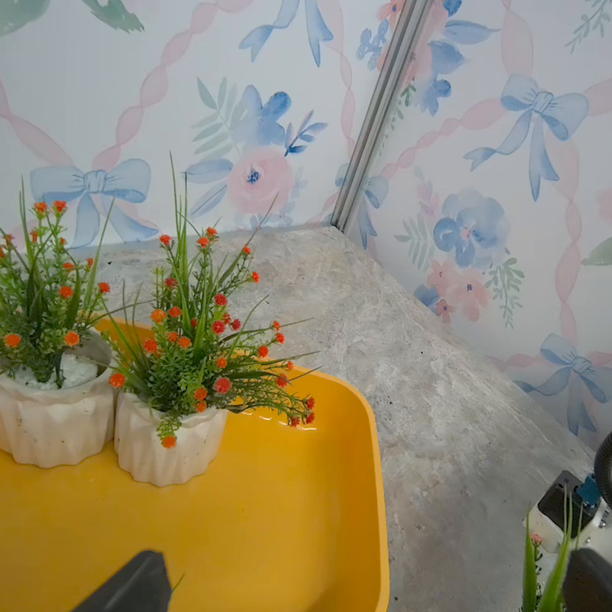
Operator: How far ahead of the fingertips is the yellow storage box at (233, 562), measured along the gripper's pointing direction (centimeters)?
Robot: 16.4 centimeters
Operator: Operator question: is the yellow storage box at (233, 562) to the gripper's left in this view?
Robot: yes
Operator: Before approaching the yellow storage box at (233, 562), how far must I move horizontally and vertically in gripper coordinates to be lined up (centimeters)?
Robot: left: 11.3 centimeters, down: 23.0 centimeters
